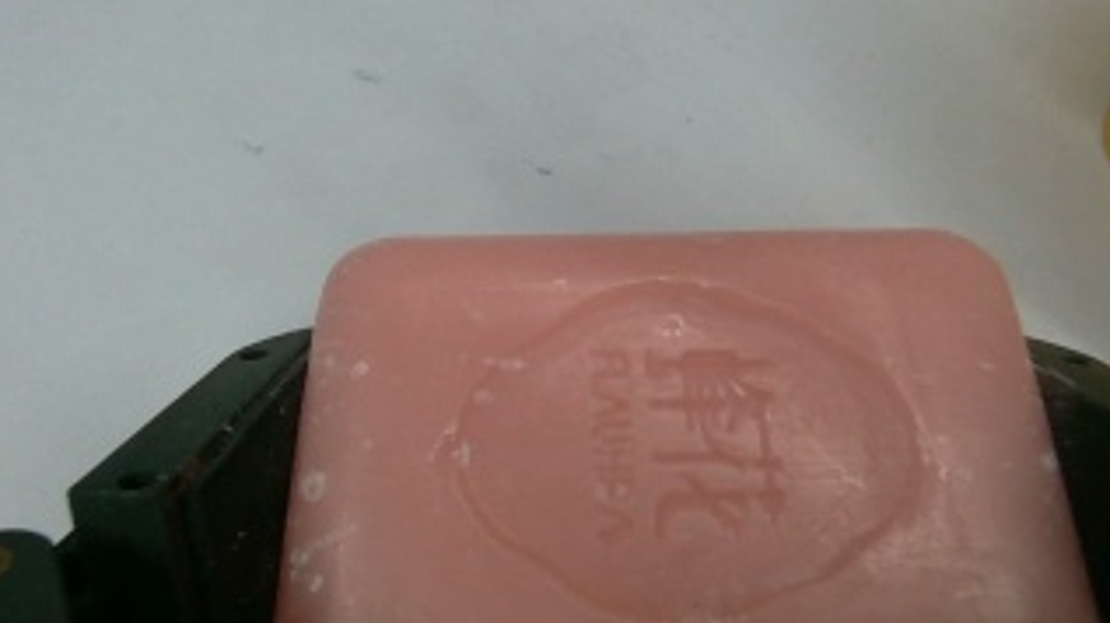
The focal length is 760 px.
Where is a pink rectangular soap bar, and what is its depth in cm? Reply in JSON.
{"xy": [688, 488], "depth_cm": 6.8}
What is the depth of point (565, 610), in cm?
6.4
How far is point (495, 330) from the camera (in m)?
0.075
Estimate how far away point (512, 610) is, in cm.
6.5
